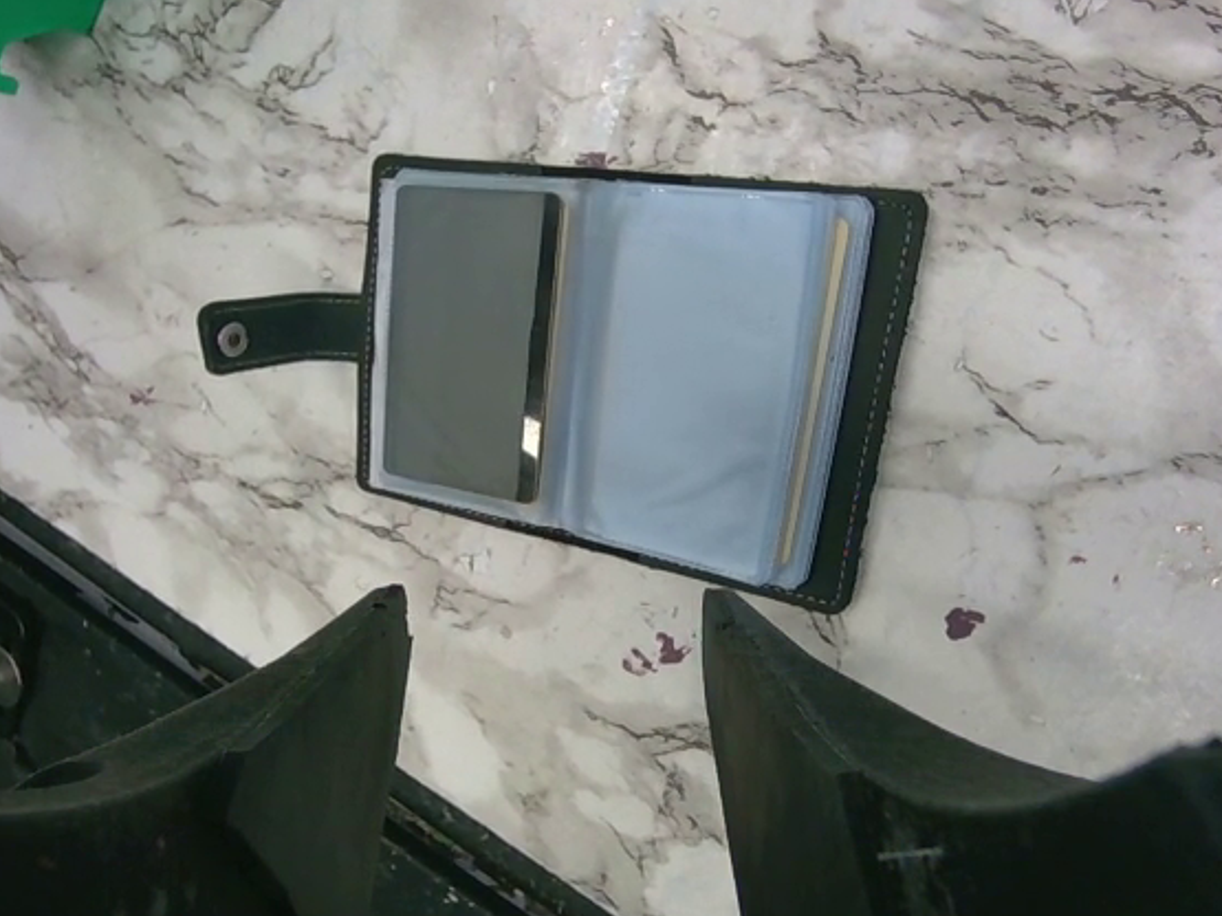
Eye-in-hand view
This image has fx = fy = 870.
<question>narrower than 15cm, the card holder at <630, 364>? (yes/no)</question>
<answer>Yes.</answer>
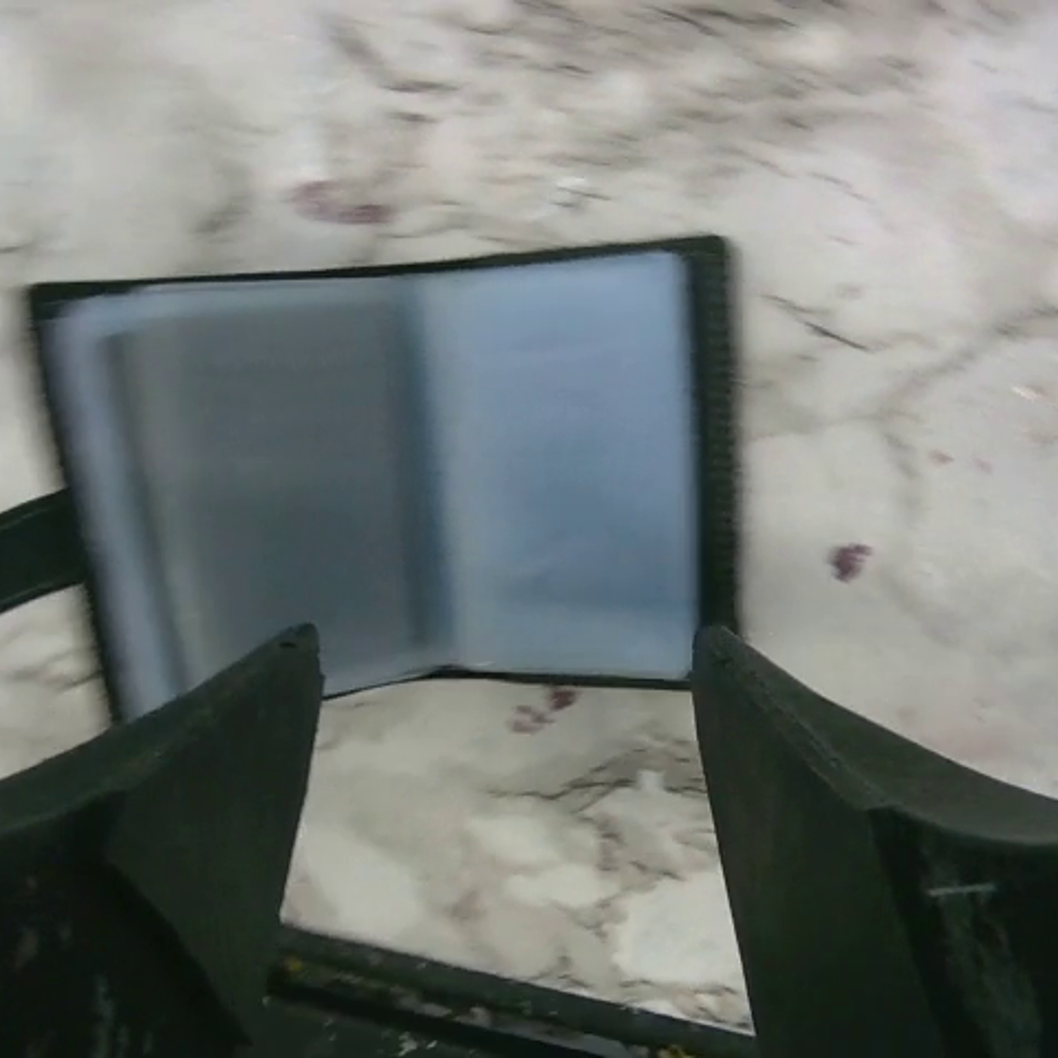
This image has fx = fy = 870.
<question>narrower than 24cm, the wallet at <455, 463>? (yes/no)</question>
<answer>Yes.</answer>
